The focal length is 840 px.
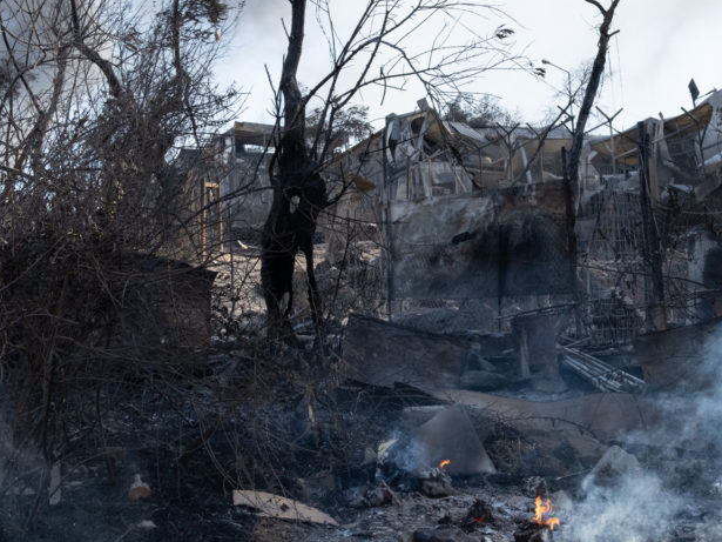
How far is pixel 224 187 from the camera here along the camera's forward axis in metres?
7.39

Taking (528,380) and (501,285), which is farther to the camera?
(501,285)

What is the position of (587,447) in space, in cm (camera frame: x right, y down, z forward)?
(226, 176, 813)

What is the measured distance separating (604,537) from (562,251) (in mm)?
7101

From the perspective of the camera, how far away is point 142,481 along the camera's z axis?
6156 millimetres

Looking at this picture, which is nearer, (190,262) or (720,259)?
(190,262)

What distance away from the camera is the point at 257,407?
247 inches

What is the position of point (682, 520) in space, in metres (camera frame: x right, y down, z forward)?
(2.35, 1.82, 5.89)

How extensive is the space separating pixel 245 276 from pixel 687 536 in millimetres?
3854

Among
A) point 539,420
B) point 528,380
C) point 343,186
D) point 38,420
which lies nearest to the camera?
point 38,420

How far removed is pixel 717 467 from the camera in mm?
7262

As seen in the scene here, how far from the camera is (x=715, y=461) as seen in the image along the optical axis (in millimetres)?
7473

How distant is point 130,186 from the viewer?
18.7 ft

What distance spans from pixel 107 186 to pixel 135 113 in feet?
2.47

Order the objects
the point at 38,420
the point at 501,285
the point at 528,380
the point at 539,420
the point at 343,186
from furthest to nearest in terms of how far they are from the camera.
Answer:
the point at 501,285, the point at 528,380, the point at 539,420, the point at 343,186, the point at 38,420

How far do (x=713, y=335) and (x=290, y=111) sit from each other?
510 centimetres

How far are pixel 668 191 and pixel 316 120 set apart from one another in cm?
839

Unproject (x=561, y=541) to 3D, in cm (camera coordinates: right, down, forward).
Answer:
(141, 190, 571)

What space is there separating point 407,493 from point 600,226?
25.4 ft

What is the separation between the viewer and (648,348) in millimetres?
9327

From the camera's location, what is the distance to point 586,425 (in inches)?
340

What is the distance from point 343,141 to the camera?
7.52 m

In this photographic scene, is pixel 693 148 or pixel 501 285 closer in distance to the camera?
pixel 501 285
